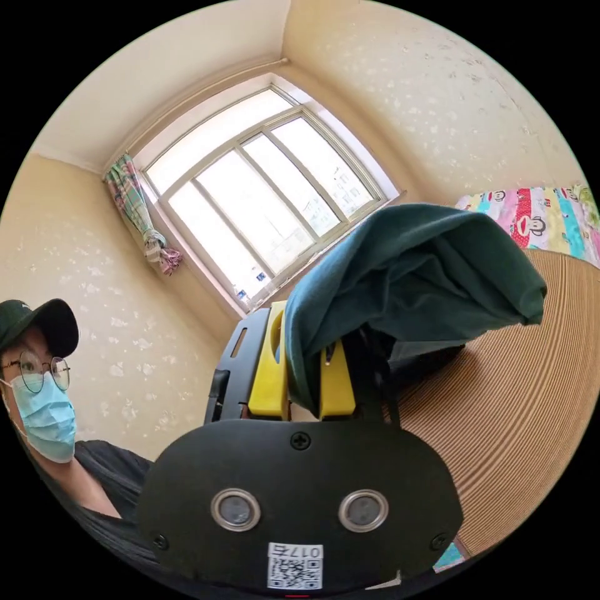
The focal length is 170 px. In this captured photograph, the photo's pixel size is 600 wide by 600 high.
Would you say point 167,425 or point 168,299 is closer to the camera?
point 167,425

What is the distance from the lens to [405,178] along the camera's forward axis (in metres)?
1.025

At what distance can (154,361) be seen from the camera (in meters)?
0.632

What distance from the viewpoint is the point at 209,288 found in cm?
112.1

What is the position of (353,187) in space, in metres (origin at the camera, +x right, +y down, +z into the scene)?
(0.450, -0.992, 1.229)

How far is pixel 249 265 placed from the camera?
1.245 metres

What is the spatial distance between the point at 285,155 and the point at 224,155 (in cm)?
51.2

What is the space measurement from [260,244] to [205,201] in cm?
59.2

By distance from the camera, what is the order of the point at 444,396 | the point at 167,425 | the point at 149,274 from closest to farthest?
1. the point at 444,396
2. the point at 167,425
3. the point at 149,274

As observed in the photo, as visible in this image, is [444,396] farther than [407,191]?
No

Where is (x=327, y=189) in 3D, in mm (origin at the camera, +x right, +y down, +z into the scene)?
(219, -935, 1204)

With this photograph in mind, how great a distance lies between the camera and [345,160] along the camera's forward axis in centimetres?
113.7

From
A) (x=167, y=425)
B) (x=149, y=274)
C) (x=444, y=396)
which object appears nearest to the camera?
(x=444, y=396)

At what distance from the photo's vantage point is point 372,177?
1152 mm

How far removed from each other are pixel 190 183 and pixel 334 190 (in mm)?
1185

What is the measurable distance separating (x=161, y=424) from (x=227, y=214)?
135.0cm

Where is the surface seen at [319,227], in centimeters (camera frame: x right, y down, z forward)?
(15.3, -60.8, 125.8)

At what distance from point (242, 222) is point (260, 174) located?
415mm

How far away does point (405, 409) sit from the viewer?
302mm

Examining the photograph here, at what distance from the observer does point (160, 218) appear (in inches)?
37.07

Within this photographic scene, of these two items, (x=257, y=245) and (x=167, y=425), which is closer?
(x=167, y=425)

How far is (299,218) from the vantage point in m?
1.207

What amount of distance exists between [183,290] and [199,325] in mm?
280
